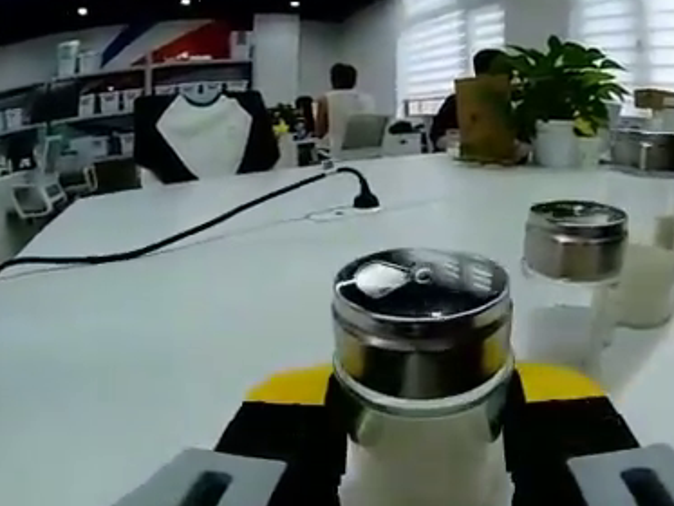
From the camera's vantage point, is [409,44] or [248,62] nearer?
[409,44]

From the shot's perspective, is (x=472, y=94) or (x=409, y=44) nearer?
(x=472, y=94)

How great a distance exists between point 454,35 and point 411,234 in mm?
3563

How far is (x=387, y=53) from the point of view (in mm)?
4164

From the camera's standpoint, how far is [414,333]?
7.6cm

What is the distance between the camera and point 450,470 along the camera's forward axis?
0.287 feet

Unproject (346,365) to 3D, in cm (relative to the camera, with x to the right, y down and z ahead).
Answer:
(0.1, 2.7, 8.9)

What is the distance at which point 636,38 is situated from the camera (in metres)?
1.559

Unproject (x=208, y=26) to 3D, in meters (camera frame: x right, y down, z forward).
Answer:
(-1.934, -2.922, 4.318)

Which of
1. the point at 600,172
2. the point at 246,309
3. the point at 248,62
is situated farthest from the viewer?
the point at 248,62

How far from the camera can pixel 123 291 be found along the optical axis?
0.303 m

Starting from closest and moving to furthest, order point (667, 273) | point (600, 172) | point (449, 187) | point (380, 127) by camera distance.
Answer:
point (667, 273) → point (449, 187) → point (600, 172) → point (380, 127)

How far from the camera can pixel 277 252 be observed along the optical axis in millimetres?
389

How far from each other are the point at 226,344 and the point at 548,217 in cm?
19.2

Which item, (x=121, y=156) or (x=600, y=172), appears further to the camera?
(x=121, y=156)

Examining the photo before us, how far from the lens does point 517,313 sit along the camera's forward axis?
0.735 ft

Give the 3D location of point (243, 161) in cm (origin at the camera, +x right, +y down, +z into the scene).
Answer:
(-29.4, -26.5, 111.2)

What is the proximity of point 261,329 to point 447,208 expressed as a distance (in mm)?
358

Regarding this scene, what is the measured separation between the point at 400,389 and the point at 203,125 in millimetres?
1136

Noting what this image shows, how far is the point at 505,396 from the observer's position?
88 millimetres

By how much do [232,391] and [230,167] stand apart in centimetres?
99.6

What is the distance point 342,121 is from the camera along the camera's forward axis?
2.663 meters

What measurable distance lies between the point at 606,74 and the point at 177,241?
37.83 inches
